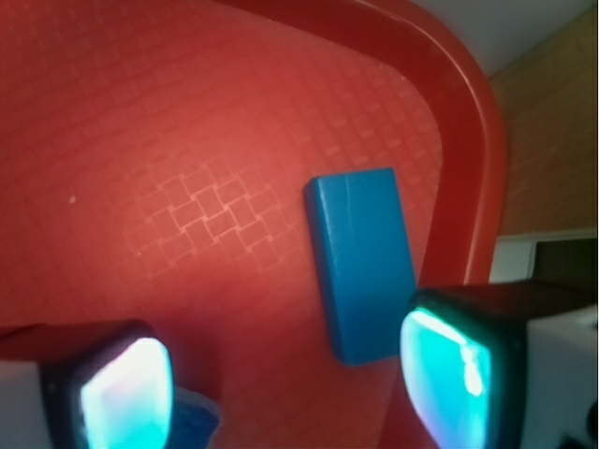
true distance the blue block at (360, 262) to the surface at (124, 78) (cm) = 10.4
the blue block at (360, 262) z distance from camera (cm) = 9.8
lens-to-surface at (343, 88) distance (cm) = 11.9
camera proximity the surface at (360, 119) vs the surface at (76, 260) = surface at (76, 260)
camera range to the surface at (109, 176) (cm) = 10.2
